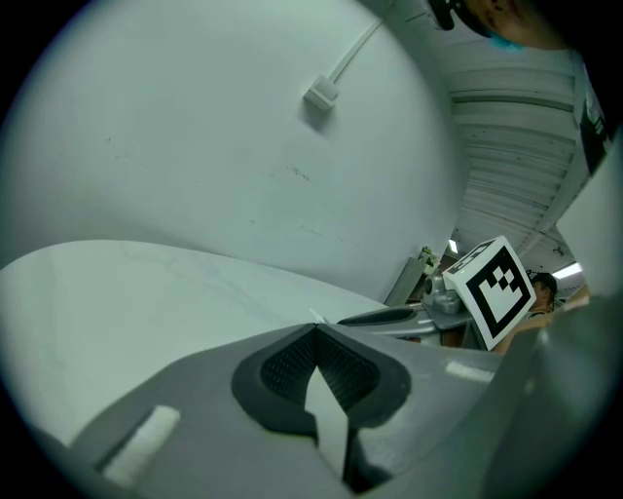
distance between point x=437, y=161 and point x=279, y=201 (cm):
113
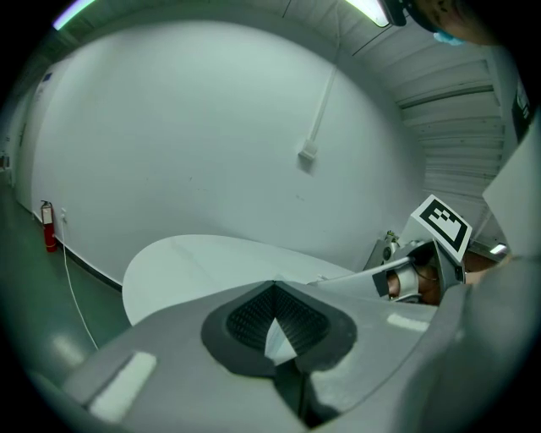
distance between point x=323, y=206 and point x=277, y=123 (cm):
55
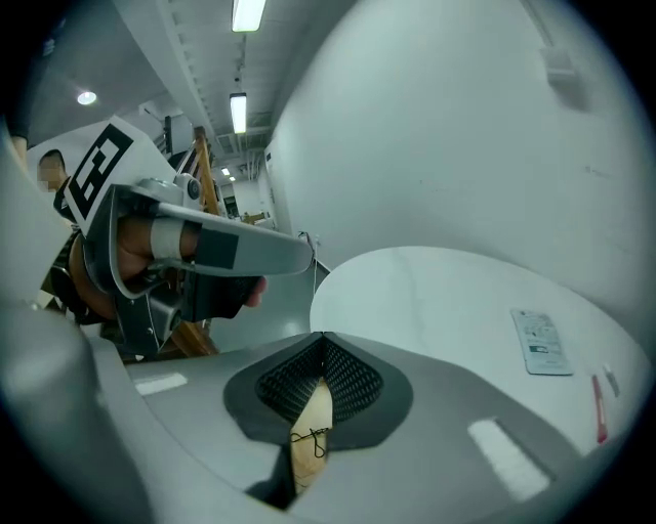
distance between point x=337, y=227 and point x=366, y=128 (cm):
75
